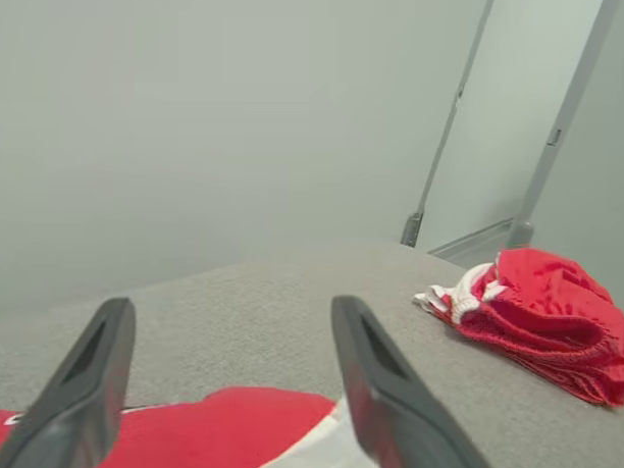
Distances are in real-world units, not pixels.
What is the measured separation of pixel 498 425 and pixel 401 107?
0.884m

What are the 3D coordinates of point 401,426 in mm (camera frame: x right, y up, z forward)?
(13, -29, 74)

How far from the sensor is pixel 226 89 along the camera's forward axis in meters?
0.751

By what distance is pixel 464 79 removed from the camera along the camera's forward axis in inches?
48.01

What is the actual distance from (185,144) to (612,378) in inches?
23.13

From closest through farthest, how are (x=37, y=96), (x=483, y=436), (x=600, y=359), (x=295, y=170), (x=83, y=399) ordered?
(x=83, y=399) → (x=483, y=436) → (x=600, y=359) → (x=37, y=96) → (x=295, y=170)

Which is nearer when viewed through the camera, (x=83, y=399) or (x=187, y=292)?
(x=83, y=399)

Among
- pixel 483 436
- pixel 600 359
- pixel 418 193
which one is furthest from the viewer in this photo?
pixel 418 193

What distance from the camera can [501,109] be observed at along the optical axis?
3.916ft

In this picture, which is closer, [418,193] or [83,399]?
[83,399]

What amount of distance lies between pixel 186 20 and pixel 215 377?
0.530 m

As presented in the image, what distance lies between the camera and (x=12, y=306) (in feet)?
2.027

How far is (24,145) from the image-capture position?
0.556 metres

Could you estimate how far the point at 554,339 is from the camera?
1.235ft

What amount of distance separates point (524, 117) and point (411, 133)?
0.243 meters

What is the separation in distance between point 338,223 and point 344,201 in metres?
0.054

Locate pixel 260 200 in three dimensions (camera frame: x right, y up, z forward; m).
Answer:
(-0.093, 0.060, 0.907)

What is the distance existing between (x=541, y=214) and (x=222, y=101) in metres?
0.695

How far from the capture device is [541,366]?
1.263ft

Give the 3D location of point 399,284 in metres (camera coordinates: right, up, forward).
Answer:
(0.082, -0.049, 0.488)

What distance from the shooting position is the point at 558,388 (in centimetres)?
37.6

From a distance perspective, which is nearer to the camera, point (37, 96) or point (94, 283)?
point (37, 96)

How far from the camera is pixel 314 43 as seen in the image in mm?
845
